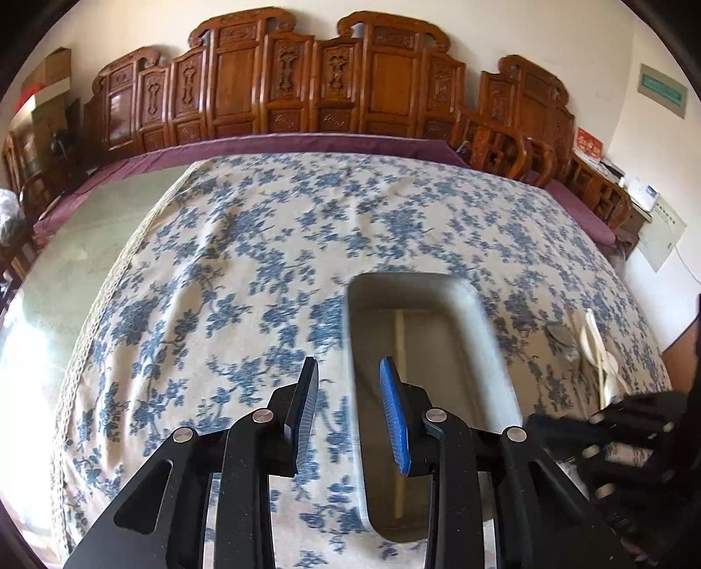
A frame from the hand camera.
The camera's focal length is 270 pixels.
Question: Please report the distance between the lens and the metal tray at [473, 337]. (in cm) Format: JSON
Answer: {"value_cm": 23.2}

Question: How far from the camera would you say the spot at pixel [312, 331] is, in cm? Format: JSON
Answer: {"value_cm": 25.4}

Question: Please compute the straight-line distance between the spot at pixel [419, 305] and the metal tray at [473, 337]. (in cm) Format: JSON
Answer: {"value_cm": 6.4}

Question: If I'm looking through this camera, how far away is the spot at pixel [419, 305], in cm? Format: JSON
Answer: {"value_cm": 26.8}

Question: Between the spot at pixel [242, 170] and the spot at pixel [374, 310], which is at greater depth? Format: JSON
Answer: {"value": "spot at pixel [242, 170]"}

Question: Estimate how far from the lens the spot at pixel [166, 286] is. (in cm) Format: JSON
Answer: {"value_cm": 27.1}

